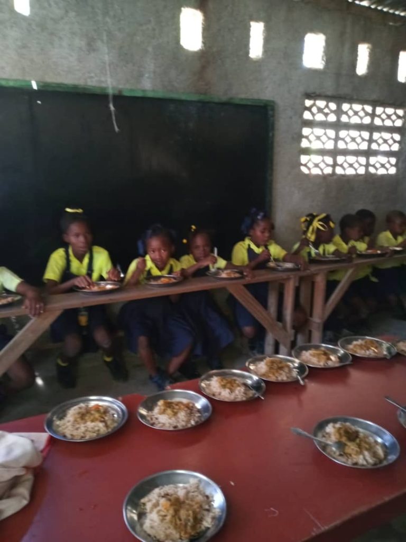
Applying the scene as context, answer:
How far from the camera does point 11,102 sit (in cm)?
288

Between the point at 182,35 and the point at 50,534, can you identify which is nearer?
the point at 50,534

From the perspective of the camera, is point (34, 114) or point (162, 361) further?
point (162, 361)

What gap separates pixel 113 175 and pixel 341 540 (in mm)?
2938

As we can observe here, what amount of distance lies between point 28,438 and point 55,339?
2006 millimetres

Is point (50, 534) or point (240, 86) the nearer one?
point (50, 534)

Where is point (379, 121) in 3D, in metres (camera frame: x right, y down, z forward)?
(2.02, -1.71, 4.59)

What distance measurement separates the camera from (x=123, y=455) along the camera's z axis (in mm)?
1217

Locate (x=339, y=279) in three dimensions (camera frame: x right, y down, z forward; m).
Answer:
(1.33, 0.08, 3.91)

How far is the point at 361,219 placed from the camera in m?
4.19

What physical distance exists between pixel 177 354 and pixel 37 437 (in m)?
1.85

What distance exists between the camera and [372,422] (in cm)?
141

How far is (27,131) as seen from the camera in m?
2.98

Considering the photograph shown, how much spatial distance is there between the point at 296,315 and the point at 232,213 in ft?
3.79

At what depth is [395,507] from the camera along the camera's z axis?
1112 millimetres

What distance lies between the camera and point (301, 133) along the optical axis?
13.5ft

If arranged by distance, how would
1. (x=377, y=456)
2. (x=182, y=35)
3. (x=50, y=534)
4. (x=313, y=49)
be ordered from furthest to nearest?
(x=313, y=49), (x=182, y=35), (x=377, y=456), (x=50, y=534)

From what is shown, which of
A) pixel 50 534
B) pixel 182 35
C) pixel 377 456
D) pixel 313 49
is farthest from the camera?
pixel 313 49

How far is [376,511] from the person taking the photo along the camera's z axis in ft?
3.50

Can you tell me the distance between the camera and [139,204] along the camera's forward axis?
3.46 meters

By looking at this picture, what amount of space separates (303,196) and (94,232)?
220cm

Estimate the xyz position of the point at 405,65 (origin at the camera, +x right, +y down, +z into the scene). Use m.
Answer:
(2.32, -2.34, 4.59)

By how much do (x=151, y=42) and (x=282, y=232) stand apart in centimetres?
213
